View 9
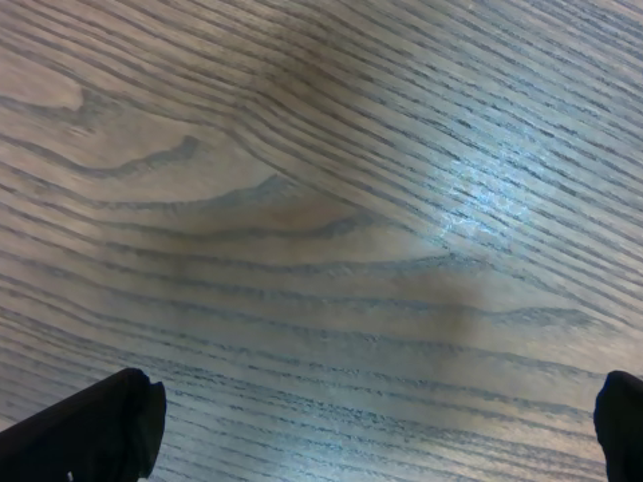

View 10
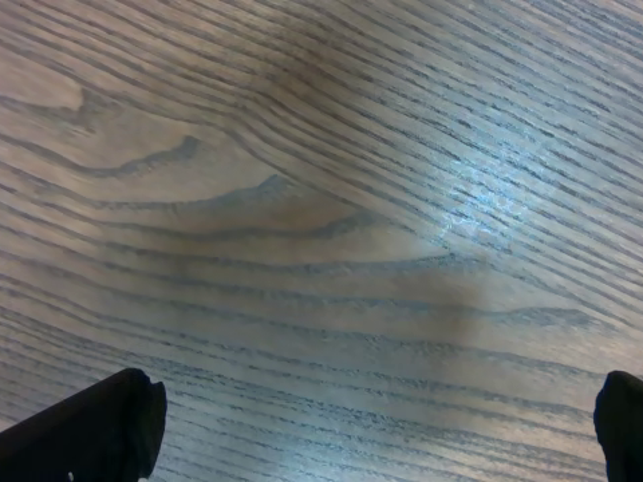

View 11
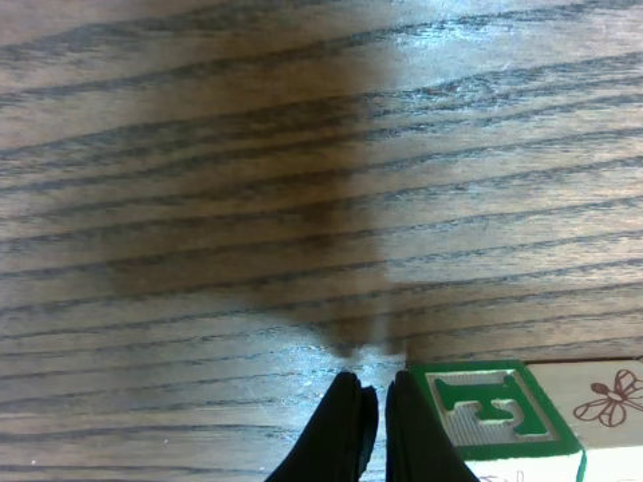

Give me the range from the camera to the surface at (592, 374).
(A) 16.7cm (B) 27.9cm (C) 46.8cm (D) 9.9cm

(D)

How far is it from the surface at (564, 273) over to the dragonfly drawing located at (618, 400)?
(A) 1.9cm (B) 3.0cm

(B)

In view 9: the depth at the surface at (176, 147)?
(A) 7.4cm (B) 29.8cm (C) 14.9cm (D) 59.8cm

(C)

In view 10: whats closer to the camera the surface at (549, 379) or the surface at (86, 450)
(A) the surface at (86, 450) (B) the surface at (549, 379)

(A)

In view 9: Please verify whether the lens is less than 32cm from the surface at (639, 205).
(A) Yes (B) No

(A)

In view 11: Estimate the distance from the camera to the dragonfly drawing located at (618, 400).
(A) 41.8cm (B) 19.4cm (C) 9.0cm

(C)

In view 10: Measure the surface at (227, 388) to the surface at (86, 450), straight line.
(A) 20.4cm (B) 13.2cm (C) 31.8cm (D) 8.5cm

(D)

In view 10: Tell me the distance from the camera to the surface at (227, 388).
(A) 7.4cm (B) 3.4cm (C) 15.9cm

(C)

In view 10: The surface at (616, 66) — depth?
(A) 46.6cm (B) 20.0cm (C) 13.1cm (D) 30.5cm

(C)

